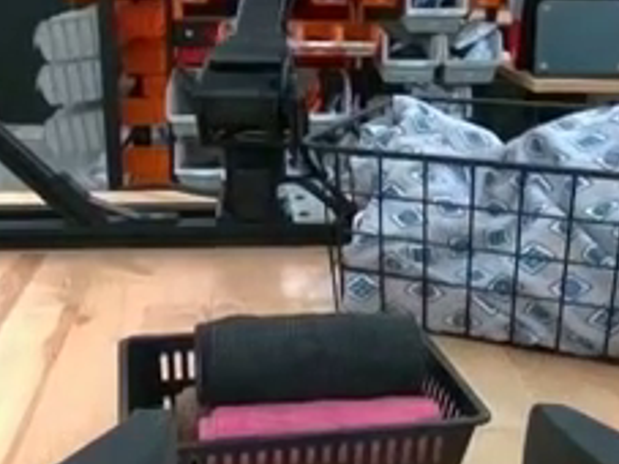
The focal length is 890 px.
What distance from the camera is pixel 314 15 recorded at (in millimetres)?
2592

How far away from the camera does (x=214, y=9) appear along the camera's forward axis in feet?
9.36

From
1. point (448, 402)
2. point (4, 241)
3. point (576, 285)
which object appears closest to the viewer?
point (448, 402)

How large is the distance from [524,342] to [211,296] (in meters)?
0.23

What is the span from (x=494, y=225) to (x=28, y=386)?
0.30 meters

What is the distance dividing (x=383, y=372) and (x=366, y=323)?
0.02 m

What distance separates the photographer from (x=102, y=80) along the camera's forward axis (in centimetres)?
307.8

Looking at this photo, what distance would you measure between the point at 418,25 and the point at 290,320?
2.12m

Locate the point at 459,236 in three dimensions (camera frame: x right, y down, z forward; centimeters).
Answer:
(9.4, 0.4, 56.6)

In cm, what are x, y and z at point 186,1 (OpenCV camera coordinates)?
(-39.4, -72.7, 286.2)

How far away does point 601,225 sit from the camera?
53.0cm

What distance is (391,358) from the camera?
398mm

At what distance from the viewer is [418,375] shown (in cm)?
40.1

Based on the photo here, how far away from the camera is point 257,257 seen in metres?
0.74

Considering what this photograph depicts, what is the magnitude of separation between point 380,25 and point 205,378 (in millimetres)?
2235

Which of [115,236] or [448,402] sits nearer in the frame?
[448,402]

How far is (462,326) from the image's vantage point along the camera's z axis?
58.4 centimetres

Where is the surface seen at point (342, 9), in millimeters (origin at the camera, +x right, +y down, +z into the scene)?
(89, -618, 2546)

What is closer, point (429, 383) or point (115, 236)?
point (429, 383)

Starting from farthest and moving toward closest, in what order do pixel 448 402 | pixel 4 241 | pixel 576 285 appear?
pixel 4 241 → pixel 576 285 → pixel 448 402

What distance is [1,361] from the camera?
21.23 inches
